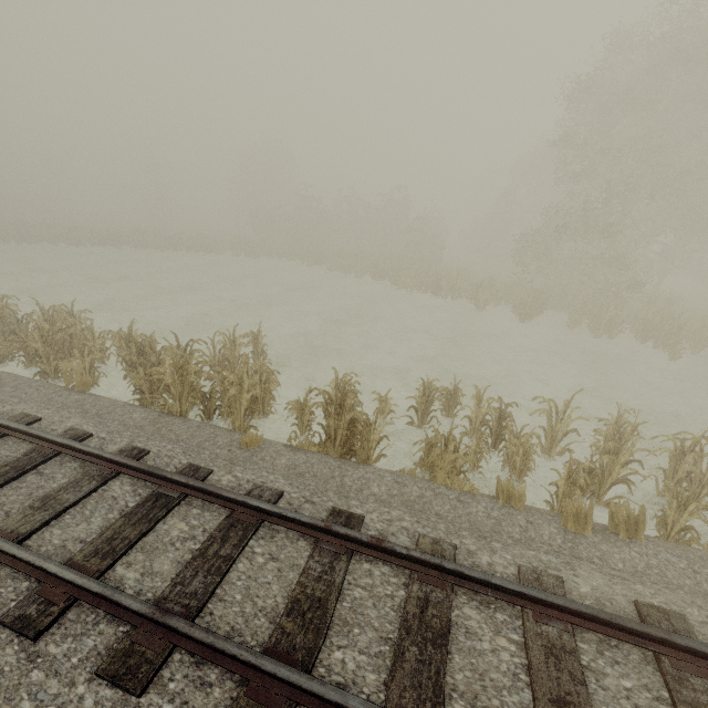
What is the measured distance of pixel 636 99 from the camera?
16.3 metres

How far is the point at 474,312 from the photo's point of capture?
67.6ft

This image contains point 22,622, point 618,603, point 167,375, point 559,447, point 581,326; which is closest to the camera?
point 22,622

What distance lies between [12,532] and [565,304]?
80.3 feet

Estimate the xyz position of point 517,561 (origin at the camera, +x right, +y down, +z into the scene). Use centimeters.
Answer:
(203, 258, 441)

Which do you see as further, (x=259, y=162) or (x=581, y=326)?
(x=259, y=162)

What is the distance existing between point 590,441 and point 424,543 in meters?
6.81

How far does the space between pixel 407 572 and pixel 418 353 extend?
10.4 m

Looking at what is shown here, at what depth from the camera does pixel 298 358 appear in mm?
12875

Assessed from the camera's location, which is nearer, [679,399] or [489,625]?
[489,625]

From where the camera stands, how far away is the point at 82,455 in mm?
5527

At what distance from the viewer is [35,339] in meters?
9.05

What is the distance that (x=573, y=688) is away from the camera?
3176 millimetres

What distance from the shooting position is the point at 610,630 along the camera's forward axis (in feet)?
11.9

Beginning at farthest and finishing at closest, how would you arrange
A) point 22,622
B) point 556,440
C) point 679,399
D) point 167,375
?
point 679,399, point 167,375, point 556,440, point 22,622

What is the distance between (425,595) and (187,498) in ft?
11.0

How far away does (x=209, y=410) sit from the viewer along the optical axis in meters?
8.00

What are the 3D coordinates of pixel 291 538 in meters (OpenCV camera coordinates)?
(-0.79, 2.34, 4.49)

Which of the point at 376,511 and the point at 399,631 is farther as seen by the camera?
the point at 376,511

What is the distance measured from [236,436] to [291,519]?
8.90 feet
